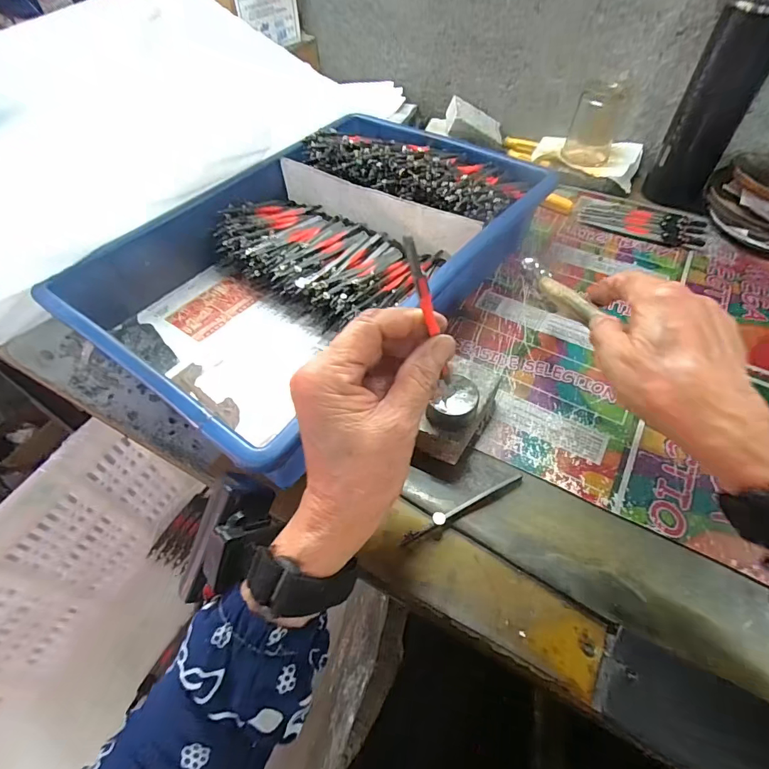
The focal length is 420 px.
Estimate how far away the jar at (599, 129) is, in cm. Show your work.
Opposite edges: (607, 81), (581, 167)
Real size ≈ 11.7 cm
Size in pixels = √((607 − 581)² + (167 − 81)²) = 90 px
Distance from the camera = focal length × real size / size in pixels = 420 × 11.7 / 90 = 54.6 cm
